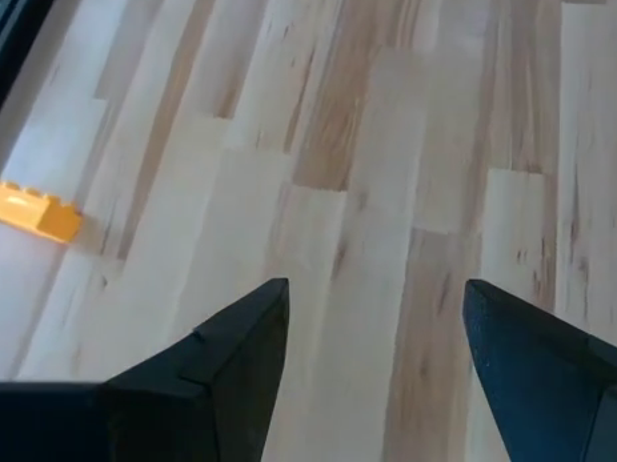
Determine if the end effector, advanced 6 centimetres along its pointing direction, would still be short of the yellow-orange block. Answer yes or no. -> yes
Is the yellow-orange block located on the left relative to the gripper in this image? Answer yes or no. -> yes
